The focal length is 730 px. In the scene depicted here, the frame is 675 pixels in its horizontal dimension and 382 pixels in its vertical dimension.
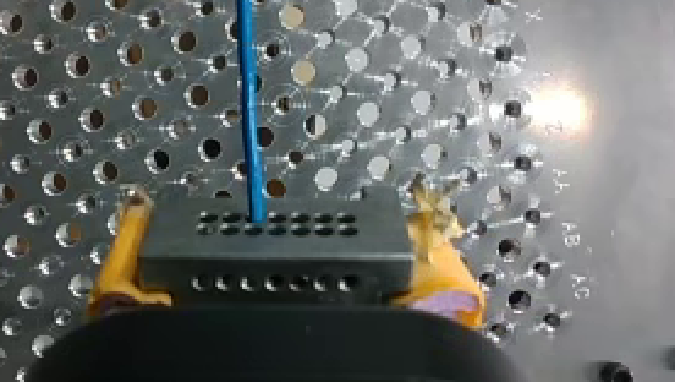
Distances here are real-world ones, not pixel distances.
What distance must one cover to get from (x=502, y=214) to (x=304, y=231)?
6.87 inches

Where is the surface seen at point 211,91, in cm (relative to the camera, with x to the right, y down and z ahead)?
(-4.6, -3.6, 26.5)

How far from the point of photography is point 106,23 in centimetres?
26.0

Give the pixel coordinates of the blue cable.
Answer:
(248,42)

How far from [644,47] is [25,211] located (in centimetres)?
23.3

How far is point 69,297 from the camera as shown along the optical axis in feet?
0.90

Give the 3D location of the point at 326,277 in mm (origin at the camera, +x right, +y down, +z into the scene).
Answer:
(-2, 13, 111)

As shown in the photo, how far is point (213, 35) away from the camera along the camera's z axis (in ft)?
0.86

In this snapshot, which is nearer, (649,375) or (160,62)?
(160,62)

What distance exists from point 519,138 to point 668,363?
10.2cm

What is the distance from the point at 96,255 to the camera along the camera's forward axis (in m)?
0.27

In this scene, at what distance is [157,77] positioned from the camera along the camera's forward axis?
10.41 inches

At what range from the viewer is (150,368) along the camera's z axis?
77mm

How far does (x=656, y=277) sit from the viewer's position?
0.28 meters

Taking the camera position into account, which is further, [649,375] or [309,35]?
[649,375]

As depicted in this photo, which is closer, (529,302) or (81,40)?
(81,40)

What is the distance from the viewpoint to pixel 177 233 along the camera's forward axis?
113 mm

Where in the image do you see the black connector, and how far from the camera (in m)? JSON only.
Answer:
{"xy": [272, 253], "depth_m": 0.110}

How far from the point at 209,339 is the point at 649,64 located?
236 millimetres
